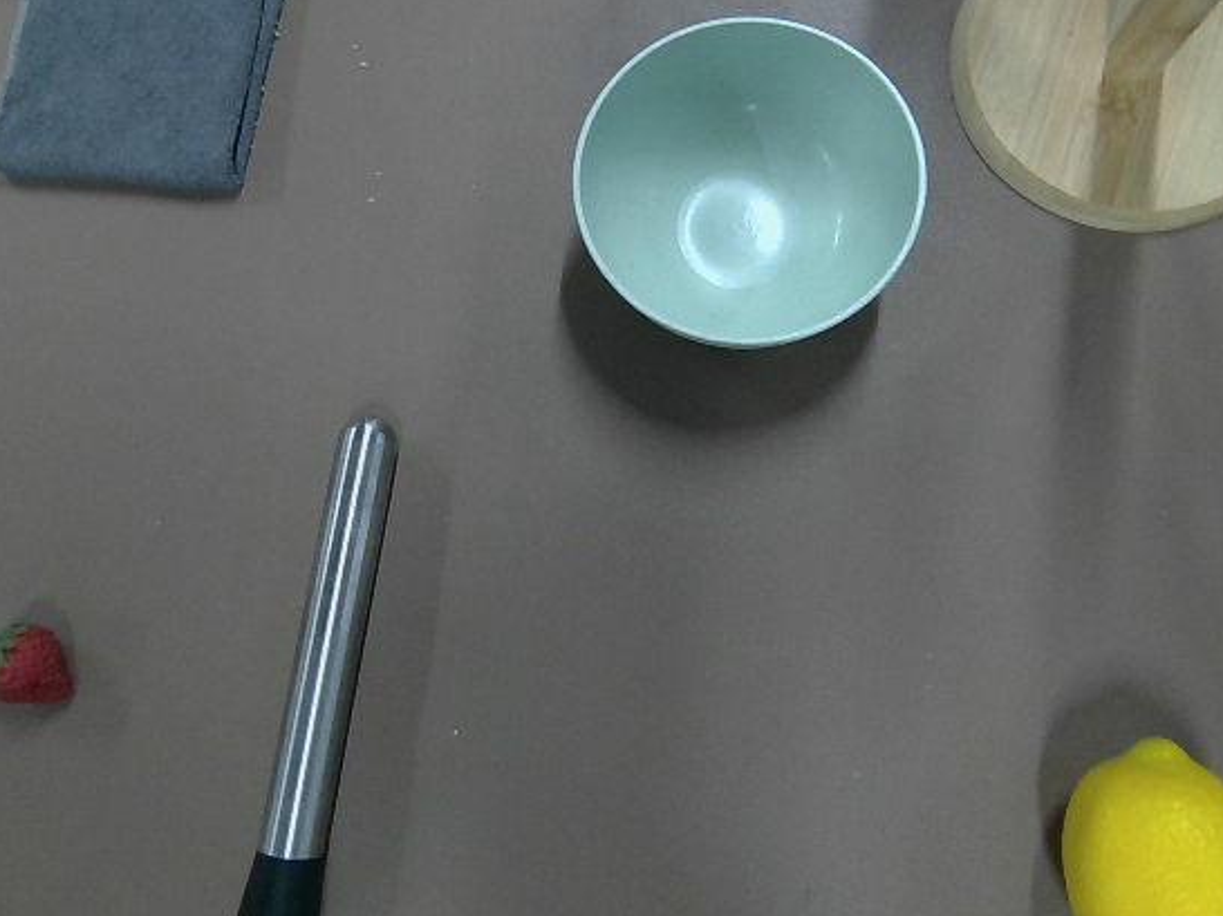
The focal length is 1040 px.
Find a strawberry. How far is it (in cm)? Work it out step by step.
Position in the image: (23, 668)
Edges: (22, 623), (22, 702)
Apparent span = 702 − 623 = 79 px
Physical span ≈ 3.1 cm
Depth = focal length × physical span / apparent span = 1040 × 3.1 / 79 = 40.8 cm
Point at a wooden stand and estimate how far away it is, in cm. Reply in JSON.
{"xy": [1132, 68], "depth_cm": 42.9}
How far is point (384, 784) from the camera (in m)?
0.413
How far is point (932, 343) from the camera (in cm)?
43.4
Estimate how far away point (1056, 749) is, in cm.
39.7
